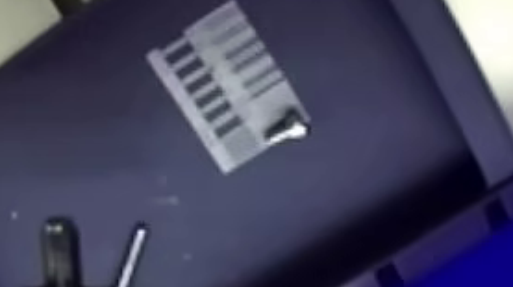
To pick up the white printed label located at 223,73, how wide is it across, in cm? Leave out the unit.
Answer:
3.6
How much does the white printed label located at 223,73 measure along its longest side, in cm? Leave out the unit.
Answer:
5.0
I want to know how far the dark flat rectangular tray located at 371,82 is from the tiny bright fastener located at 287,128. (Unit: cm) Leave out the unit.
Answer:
3.4
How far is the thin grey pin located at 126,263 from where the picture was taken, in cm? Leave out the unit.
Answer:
26.1
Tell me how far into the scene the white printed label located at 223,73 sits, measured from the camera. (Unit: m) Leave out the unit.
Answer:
0.238
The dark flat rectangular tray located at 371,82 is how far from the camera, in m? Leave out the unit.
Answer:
0.237
